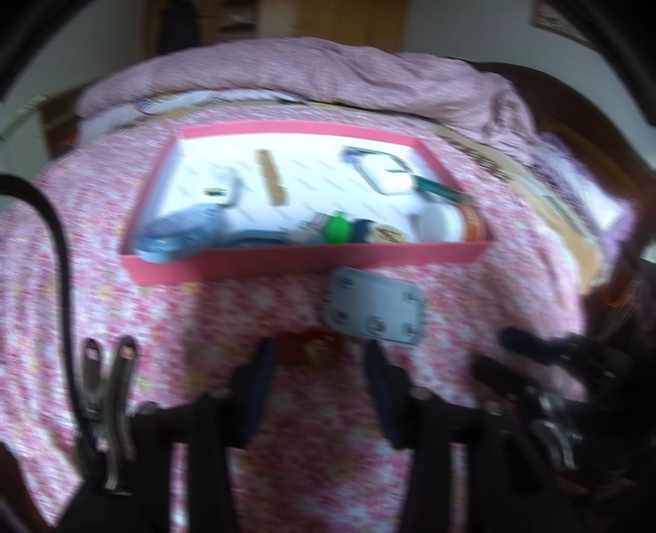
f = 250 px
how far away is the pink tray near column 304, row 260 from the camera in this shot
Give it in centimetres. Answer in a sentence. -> It's roughly 14.8 centimeters from the lens.
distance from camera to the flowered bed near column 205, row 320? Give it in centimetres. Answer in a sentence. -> It's roughly 13.5 centimeters from the lens.
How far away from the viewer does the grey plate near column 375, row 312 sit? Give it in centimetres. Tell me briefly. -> Roughly 15.1 centimeters.
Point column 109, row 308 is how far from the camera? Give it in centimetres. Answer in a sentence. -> Its depth is about 12.5 centimeters.
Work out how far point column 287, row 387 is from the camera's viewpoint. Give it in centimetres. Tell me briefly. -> 12.4 centimeters from the camera.
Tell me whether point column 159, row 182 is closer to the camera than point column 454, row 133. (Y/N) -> Y
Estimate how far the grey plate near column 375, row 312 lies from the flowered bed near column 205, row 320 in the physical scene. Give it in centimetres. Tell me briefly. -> Estimated: 10.2 centimeters.
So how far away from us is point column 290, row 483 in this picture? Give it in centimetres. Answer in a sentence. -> The camera is 9.5 centimeters from point column 290, row 483.
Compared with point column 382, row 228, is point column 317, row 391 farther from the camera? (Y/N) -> N
